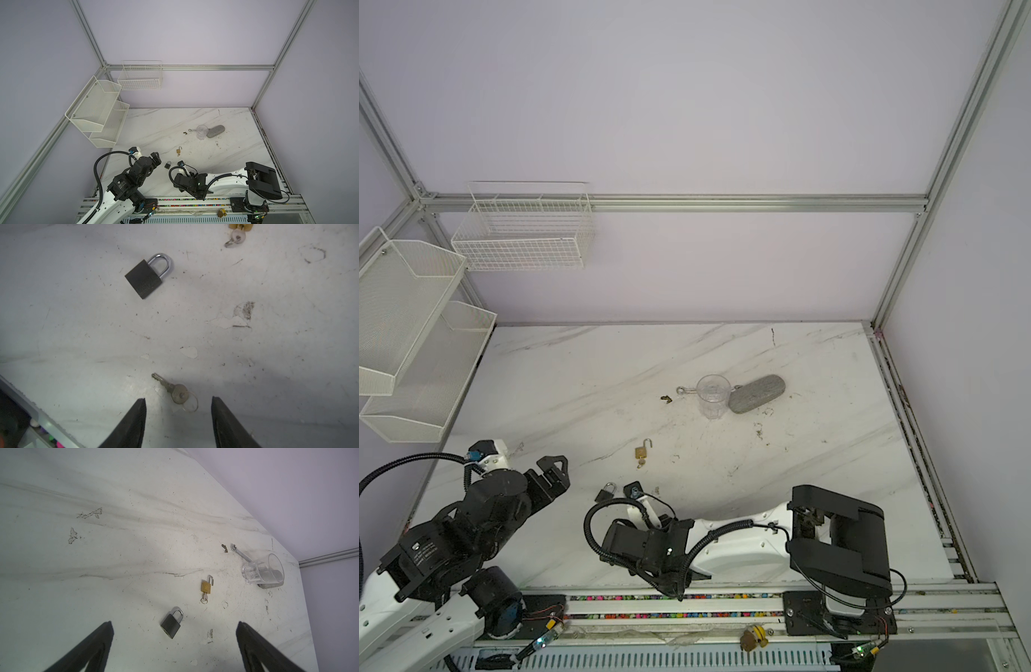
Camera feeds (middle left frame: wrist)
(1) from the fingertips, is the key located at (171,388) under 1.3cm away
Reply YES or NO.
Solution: NO
